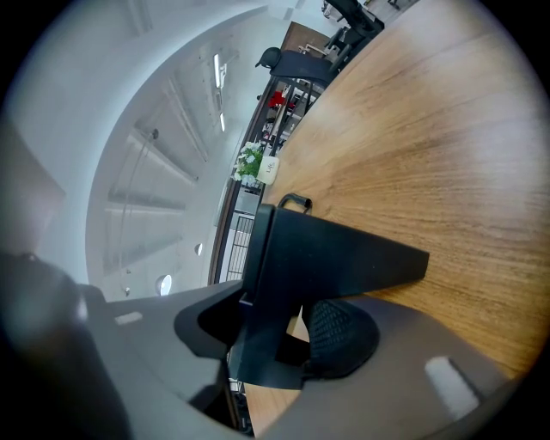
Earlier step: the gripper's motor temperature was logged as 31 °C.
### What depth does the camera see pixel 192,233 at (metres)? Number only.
5.23

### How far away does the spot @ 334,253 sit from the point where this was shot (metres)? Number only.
0.07

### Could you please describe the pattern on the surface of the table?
A streaky wood grain.

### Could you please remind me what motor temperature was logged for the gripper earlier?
31 °C.

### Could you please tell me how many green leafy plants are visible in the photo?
One plant.

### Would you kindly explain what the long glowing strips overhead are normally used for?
They are normally used to light up the room.

